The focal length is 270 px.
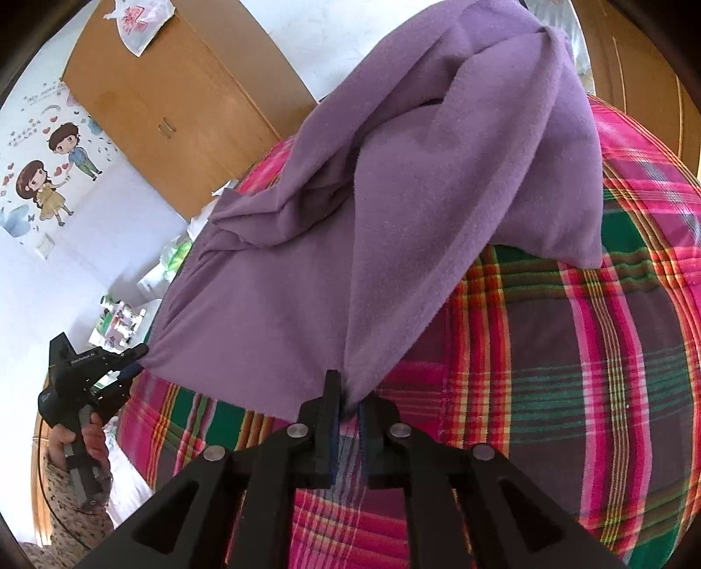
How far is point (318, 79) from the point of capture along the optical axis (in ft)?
3.43

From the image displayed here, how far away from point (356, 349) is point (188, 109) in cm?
121.4

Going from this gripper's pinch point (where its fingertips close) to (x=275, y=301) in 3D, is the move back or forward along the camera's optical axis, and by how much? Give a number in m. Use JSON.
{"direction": "forward", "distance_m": 0.075}

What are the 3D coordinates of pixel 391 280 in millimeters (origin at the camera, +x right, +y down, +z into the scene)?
(19, -12, 119)

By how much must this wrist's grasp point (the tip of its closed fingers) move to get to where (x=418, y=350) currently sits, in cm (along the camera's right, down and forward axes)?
(3.6, -1.4, 0.6)

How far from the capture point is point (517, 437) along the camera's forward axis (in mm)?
90

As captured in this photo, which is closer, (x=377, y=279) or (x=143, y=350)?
(x=377, y=279)

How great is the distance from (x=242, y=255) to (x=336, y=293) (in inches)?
5.97

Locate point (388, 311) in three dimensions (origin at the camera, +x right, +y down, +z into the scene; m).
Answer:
(0.018, 0.002, 0.117)

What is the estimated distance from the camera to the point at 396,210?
121mm

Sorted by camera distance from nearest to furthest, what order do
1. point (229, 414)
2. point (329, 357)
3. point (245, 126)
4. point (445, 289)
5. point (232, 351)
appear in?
1. point (445, 289)
2. point (329, 357)
3. point (229, 414)
4. point (232, 351)
5. point (245, 126)

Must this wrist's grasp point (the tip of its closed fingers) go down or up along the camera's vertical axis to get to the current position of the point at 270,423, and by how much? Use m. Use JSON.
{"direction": "down", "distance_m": 0.038}

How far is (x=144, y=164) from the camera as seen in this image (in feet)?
3.11

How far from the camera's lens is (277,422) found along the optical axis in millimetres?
154

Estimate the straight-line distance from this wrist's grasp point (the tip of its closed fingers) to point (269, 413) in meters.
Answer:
0.07

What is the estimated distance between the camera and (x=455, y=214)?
0.349 feet

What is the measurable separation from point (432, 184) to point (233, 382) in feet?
0.62

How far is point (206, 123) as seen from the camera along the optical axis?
0.79 m

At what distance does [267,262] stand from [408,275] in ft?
0.53

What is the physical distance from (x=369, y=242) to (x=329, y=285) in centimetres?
6.5

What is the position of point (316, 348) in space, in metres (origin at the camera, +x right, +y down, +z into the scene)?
(-0.019, 0.025, 0.163)

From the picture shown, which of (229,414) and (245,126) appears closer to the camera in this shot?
(229,414)

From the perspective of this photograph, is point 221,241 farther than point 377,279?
Yes

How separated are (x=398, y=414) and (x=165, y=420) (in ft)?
0.84

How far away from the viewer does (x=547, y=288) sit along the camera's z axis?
11.7 centimetres

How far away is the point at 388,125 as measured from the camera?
0.13 metres

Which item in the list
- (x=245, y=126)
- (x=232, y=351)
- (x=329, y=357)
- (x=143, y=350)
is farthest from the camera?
(x=245, y=126)
